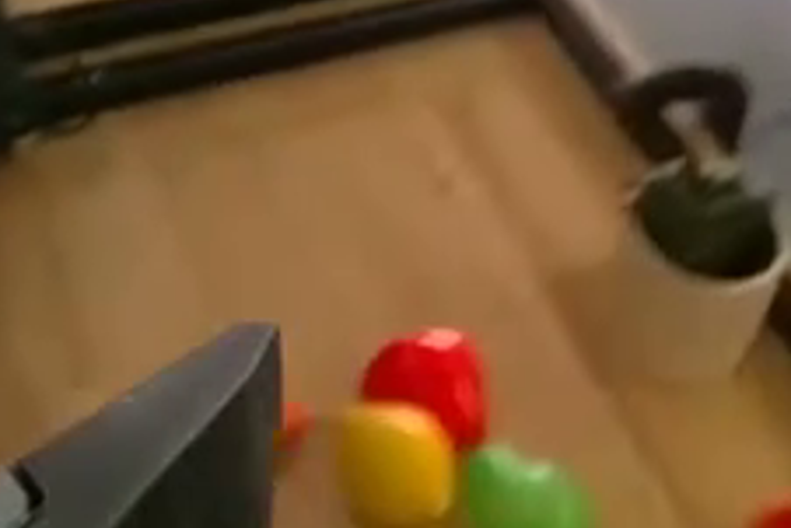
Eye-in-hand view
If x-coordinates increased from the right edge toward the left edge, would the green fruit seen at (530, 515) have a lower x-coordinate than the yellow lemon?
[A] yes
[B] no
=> A
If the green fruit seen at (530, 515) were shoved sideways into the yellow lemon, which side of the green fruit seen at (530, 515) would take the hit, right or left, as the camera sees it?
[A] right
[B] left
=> B
